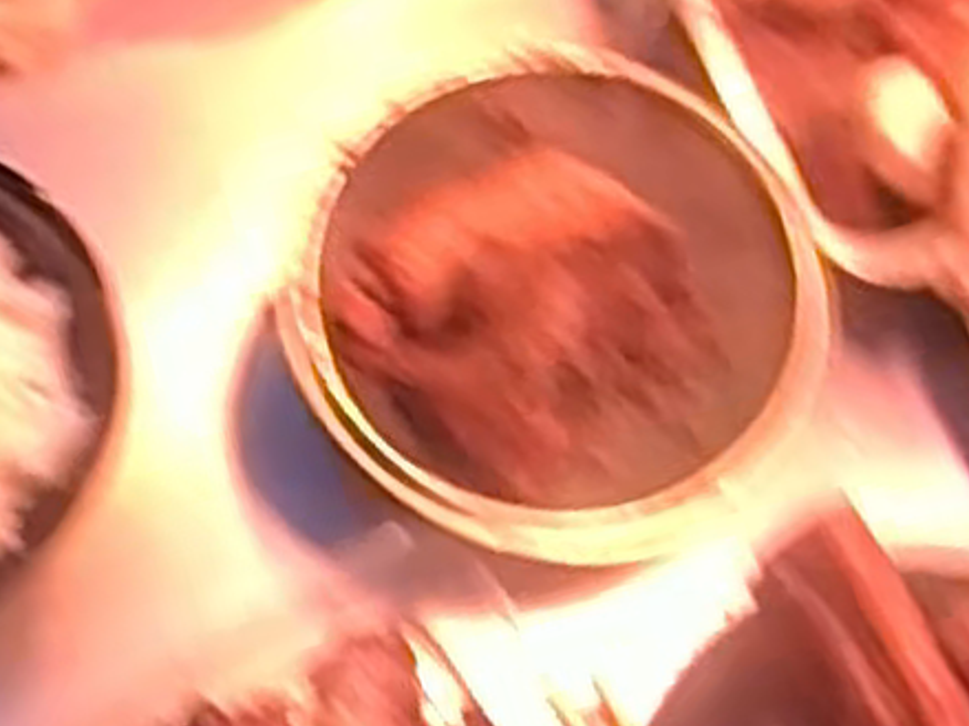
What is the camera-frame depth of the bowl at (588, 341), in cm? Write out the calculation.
Edges: (279, 313), (832, 313)
Physical size parallel to the image plane ≈ 19.1 cm
Apparent size = 832 - 279 = 553 px
Focal length ≈ 1630 px
Distance from the camera = focal length * physical size / apparent size = 1630 * 19.1 / 553 = 56.3 cm
